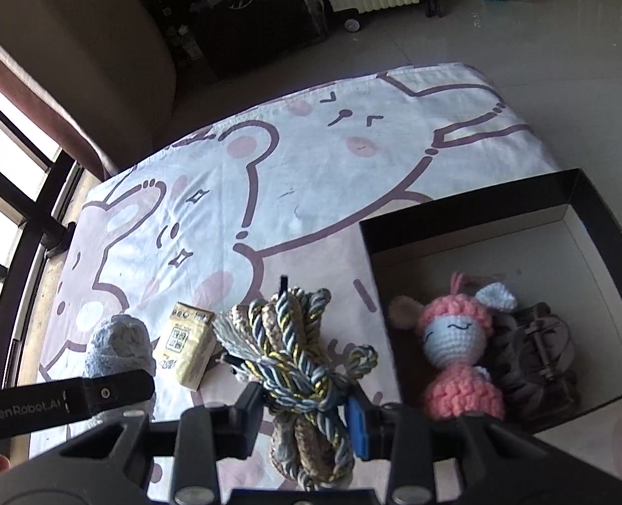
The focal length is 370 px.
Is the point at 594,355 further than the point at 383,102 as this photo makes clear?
No

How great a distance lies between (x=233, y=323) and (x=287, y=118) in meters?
0.385

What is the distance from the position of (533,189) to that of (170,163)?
0.454 m

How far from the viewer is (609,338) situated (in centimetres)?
20.1

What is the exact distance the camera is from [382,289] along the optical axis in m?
0.288

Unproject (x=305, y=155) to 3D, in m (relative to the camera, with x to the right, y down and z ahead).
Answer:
(-0.007, -0.111, 0.415)

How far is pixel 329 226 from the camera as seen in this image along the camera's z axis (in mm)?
347

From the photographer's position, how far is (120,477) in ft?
0.169

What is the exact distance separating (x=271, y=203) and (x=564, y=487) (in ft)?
1.203

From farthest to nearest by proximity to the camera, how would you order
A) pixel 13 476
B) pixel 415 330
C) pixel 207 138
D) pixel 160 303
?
pixel 207 138 → pixel 160 303 → pixel 415 330 → pixel 13 476

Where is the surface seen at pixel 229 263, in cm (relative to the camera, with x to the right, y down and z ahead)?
(-7.9, 1.0, 35.6)

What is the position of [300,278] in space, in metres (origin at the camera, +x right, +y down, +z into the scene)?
(-0.009, 0.023, 0.321)

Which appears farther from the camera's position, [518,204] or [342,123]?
[342,123]

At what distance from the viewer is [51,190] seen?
0.687 meters

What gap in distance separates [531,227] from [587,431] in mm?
172

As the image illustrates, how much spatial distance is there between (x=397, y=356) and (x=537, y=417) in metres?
0.109

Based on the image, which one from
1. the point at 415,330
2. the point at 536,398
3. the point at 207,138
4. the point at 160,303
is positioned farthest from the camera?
the point at 207,138

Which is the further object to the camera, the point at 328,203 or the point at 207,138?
the point at 207,138

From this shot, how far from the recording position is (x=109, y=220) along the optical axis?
0.452 meters

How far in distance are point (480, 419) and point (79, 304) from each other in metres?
0.437

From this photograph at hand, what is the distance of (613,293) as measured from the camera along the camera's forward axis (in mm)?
209

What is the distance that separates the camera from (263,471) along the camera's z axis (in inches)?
8.97

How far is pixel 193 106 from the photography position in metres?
0.960
